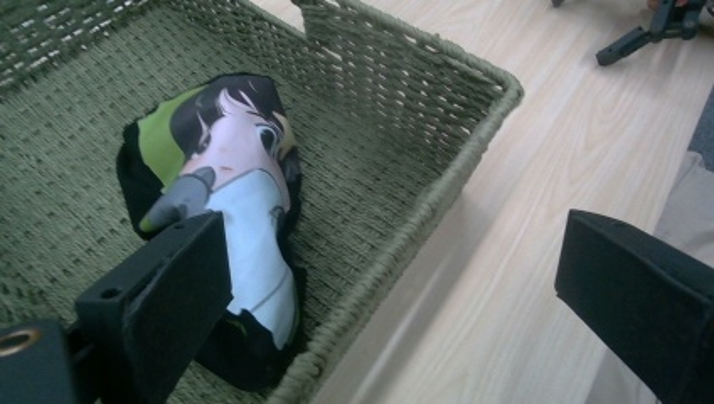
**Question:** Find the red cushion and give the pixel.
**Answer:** can't see any red cushion

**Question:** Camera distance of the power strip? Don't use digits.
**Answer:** can't see any power strip

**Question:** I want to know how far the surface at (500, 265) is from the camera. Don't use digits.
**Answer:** twenty-seven centimetres

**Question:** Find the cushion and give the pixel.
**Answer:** (239, 177)

